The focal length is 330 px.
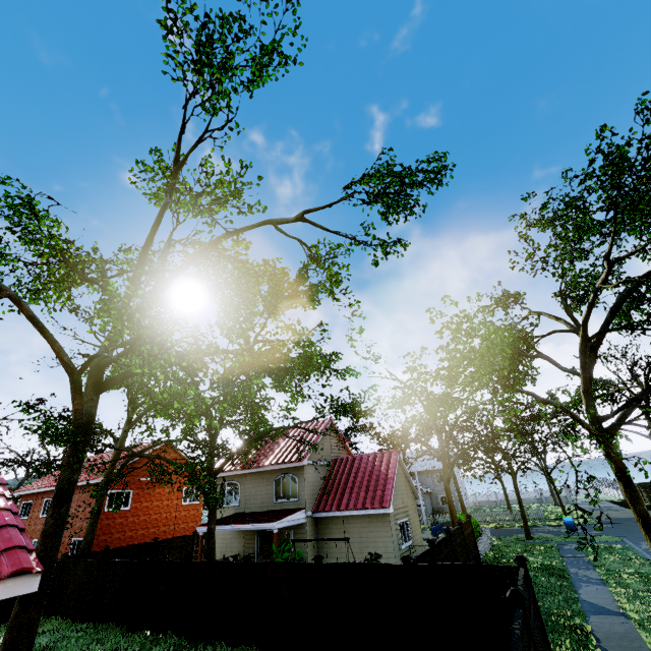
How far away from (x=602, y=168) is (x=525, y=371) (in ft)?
24.5

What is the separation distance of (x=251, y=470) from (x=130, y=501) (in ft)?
39.7

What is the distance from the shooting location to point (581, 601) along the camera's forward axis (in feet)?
40.9

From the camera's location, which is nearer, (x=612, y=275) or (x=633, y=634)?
(x=633, y=634)

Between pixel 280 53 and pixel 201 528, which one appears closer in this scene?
pixel 280 53

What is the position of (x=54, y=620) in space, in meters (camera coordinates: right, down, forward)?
(-12.62, 13.75, 15.15)

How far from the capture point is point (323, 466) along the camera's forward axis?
77.6 feet

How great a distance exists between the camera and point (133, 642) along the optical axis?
1204 cm

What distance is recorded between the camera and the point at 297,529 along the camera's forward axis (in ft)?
66.3

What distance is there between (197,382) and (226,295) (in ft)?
21.0

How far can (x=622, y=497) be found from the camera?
168 feet

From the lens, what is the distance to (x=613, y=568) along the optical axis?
16.3 meters

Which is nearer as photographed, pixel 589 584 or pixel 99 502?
pixel 589 584

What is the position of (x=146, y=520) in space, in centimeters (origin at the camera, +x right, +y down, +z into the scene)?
(-1496, 1633, 2728)

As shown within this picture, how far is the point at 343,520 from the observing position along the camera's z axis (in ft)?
66.0

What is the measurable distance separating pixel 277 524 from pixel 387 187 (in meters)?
19.9

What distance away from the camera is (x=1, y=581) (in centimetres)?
434

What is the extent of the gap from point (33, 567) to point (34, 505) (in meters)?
35.1

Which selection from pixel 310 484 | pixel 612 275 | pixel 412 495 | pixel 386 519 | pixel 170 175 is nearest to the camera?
pixel 612 275

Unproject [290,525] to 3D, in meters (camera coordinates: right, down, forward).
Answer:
(-2.03, 11.55, 18.81)

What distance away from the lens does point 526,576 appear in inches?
316

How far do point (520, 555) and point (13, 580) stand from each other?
402 inches

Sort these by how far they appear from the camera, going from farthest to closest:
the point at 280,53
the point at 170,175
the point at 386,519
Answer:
the point at 386,519, the point at 170,175, the point at 280,53
